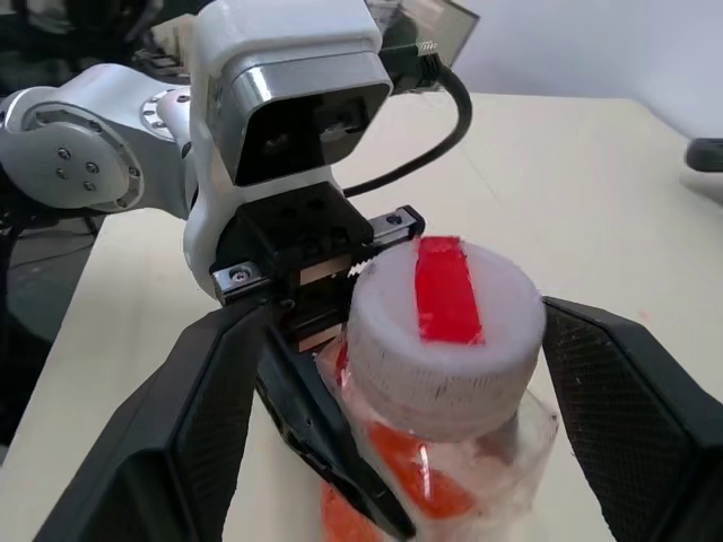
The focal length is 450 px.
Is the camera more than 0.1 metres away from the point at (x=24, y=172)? Yes.
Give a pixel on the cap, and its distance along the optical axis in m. (x=444, y=329), 0.089 metres
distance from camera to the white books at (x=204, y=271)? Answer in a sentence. I don't see any white books in this image.
